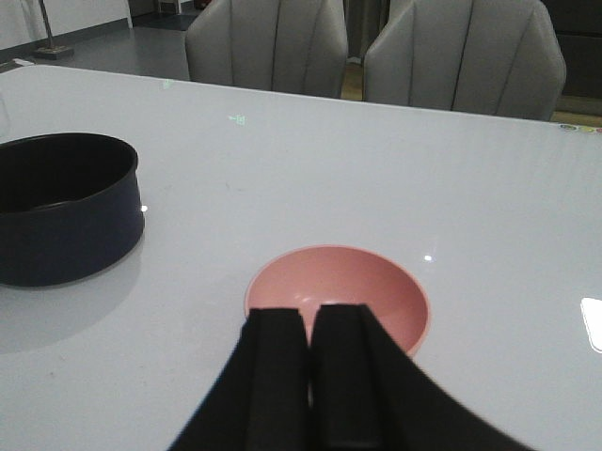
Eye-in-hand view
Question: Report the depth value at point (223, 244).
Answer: About 48.9 cm

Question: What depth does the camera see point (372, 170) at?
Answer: About 64.5 cm

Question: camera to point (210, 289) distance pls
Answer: About 42.9 cm

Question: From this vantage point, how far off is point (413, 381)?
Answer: About 8.2 cm

